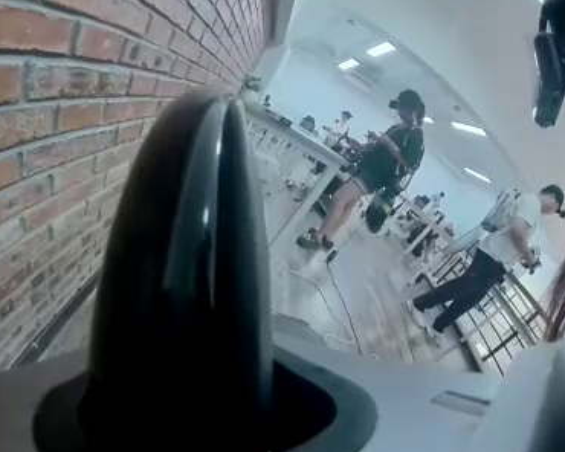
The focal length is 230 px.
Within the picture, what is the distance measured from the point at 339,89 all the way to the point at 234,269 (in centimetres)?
539.9

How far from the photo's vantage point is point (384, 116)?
15.088ft

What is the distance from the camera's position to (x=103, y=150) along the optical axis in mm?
365

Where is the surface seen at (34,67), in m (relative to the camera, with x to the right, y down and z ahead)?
(-0.262, -0.190, 0.129)

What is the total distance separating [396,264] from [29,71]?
4.029 metres

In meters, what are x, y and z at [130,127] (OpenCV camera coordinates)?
(-0.342, -0.240, 0.435)

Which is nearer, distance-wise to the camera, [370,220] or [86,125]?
[86,125]

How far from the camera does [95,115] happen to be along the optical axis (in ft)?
0.948

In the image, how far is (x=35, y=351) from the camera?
0.341m

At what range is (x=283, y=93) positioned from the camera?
4490mm

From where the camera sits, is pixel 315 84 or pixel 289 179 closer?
pixel 289 179

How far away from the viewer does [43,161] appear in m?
0.212

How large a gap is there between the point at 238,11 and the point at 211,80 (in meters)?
0.313

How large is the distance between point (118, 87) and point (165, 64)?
185 mm

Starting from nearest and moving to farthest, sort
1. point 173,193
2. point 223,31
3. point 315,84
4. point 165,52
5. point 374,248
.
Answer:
point 173,193, point 165,52, point 223,31, point 374,248, point 315,84

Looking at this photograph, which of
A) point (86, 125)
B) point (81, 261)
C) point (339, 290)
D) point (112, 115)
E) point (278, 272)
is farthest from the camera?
point (339, 290)

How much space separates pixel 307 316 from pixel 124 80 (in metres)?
1.427

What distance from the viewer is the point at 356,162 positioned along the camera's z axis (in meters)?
2.053

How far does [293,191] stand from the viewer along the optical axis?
325.6cm

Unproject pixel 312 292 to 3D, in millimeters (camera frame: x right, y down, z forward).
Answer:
(216, 456, 1623)

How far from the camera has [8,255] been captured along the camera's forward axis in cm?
19.5

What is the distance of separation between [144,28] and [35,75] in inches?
9.59

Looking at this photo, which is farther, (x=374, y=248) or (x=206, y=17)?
(x=374, y=248)
